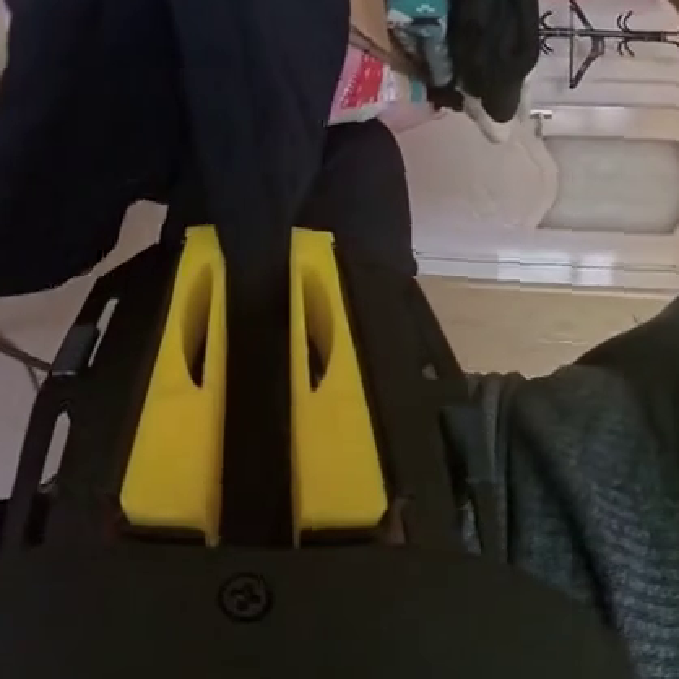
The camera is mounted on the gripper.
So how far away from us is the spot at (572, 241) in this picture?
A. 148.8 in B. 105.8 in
B
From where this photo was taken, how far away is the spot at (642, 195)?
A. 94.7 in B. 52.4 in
A
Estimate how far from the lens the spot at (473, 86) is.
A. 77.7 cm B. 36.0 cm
A
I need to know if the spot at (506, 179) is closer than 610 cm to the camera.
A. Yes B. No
A
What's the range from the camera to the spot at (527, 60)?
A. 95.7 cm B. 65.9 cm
B
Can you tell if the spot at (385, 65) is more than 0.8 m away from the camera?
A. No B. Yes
A
